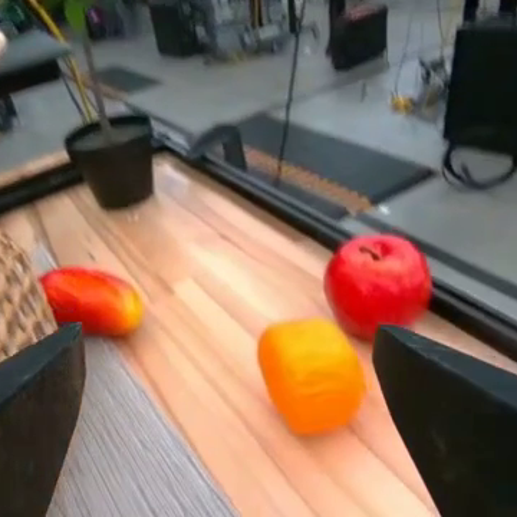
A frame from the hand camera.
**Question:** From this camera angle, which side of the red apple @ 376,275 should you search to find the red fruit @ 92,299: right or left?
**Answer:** Left

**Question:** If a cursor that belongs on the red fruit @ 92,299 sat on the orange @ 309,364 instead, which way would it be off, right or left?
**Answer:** Right

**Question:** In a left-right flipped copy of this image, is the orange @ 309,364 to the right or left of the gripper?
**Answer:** Left

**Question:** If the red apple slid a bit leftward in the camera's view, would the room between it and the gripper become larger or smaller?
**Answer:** Smaller

